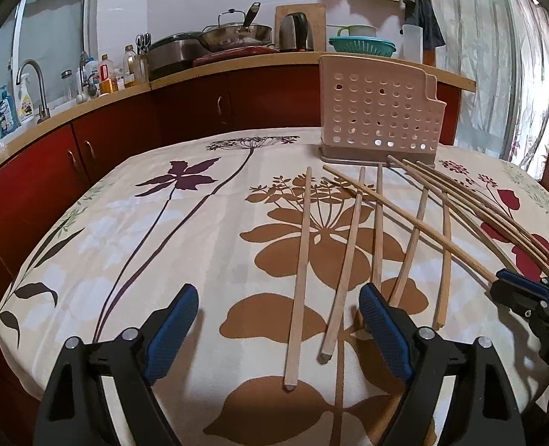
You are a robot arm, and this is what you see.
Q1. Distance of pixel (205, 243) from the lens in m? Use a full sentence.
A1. The camera sees pixel (205, 243) at a depth of 0.177 meters.

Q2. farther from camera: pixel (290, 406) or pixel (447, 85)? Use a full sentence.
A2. Of pixel (290, 406) and pixel (447, 85), the more remote from the camera is pixel (447, 85).

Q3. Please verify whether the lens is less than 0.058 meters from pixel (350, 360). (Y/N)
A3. N

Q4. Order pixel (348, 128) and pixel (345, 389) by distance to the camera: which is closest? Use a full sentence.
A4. In this photo, of pixel (348, 128) and pixel (345, 389), the one closer to the camera is pixel (345, 389).

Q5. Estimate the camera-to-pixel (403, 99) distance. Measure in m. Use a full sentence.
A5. In camera coordinates, pixel (403, 99) has a depth of 0.222 meters.

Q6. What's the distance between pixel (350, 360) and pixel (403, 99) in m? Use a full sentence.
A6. The real-world distance between pixel (350, 360) and pixel (403, 99) is approximately 0.285 meters.

